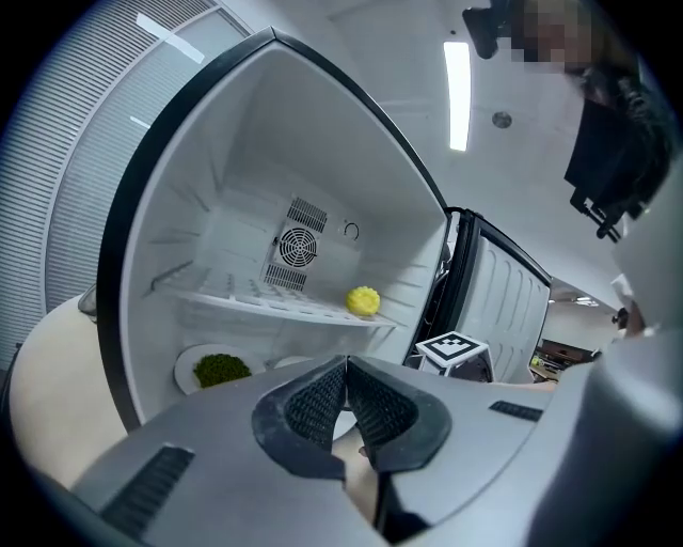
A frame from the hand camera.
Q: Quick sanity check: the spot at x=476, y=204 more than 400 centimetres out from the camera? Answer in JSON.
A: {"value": false}
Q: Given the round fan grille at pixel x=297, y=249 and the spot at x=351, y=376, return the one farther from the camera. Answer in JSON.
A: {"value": "round fan grille at pixel x=297, y=249"}
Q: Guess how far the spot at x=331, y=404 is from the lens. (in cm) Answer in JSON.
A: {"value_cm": 8.3}
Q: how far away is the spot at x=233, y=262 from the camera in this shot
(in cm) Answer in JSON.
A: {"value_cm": 26.0}
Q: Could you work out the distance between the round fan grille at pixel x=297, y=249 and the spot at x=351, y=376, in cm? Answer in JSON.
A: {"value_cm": 27.1}
